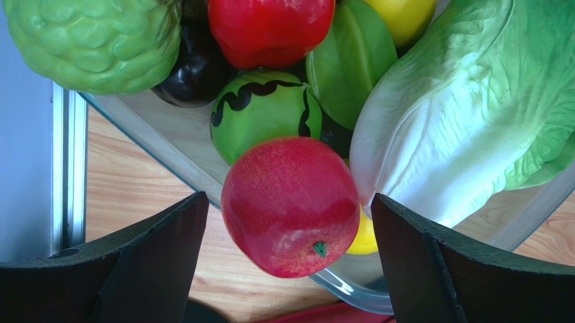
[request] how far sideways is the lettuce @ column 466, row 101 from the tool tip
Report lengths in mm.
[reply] 89 millimeters to the right to line up with the lettuce @ column 466, row 101.
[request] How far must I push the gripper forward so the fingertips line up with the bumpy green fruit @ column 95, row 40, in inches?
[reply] 1.5 inches.
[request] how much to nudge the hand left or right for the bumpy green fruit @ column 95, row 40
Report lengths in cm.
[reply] It comes to 8.4 centimeters to the left.
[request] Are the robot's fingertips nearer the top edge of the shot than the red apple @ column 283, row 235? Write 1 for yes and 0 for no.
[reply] 1.
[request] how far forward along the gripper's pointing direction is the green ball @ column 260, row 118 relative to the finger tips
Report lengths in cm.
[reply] The green ball @ column 260, row 118 is 5.7 centimeters ahead.
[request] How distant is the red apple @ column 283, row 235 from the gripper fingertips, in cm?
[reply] I estimate 1.9 centimeters.
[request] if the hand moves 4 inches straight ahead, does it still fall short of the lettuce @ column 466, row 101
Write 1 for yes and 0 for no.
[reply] 0
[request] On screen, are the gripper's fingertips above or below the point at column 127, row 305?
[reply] In the photo, the gripper's fingertips are above the point at column 127, row 305.
